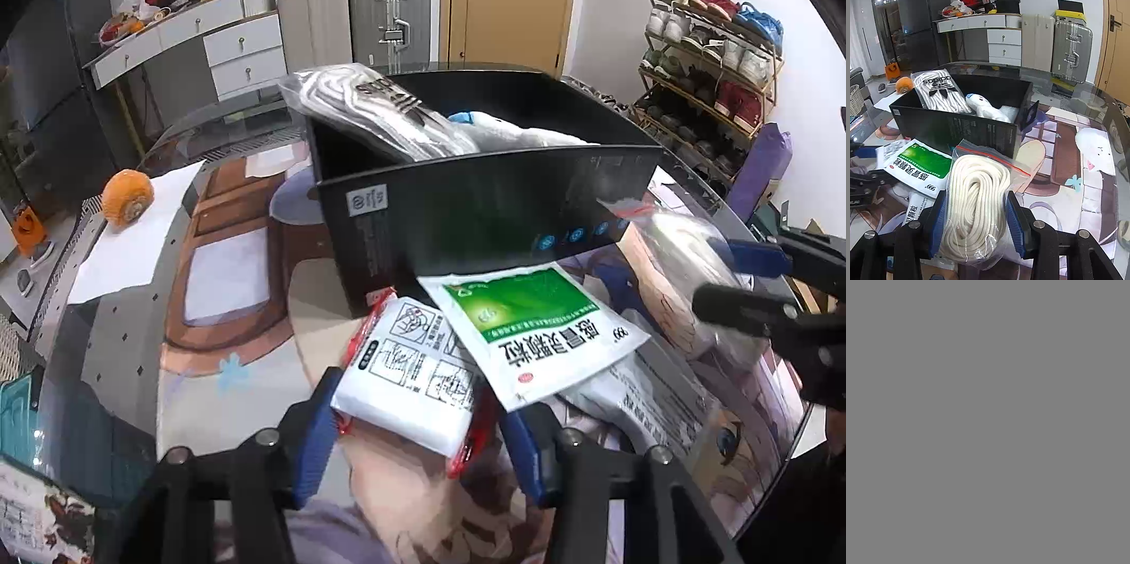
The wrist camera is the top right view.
Tell me the distance between the black box at column 968, row 131 and the surface at column 1063, row 132. (Unit: cm) 17.0 cm
In terms of depth, which comes first from the camera: the surface at column 1063, row 132 or the black box at column 968, row 131? The black box at column 968, row 131
Find the distance between the surface at column 1036, row 206 and the camera. (Unit: cm) 15.4 cm
Depth-wise, which is further back, the surface at column 1051, row 190 or the surface at column 1101, row 92? The surface at column 1101, row 92
What's the spatial distance between the surface at column 901, row 68 and the surface at column 1036, row 206 in cm? 285.8 cm
I need to know which is nearer the camera, the surface at column 1013, row 29 or the surface at column 983, row 204. The surface at column 983, row 204
What distance is the surface at column 901, row 68 from the camera at in cm? 215.6 cm
what's the real distance the surface at column 1051, row 190 to the surface at column 1013, row 29
(Unit: cm) 152.4 cm
